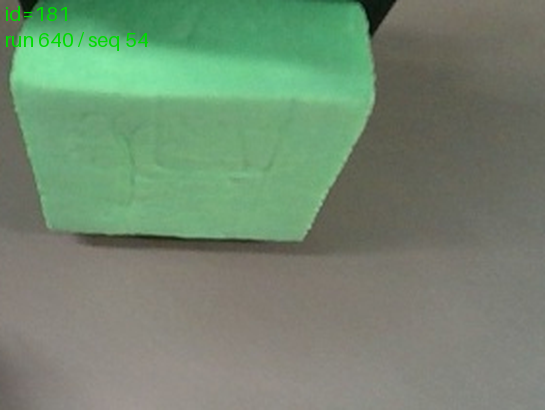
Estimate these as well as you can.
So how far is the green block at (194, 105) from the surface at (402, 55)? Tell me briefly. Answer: 4.4 inches or so.
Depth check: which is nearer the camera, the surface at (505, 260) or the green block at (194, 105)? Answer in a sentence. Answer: That would be the green block at (194, 105).
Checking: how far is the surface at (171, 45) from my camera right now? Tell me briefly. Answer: 4.8 inches from the camera.
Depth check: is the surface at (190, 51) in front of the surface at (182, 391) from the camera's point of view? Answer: yes
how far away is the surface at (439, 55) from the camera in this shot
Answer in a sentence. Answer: I'd say 8.7 inches.
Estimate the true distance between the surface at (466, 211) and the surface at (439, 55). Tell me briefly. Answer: Approximately 1.8 inches.
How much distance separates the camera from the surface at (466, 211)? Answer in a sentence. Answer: It's 8.0 inches away.
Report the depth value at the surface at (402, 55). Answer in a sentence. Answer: The depth is 8.6 inches.
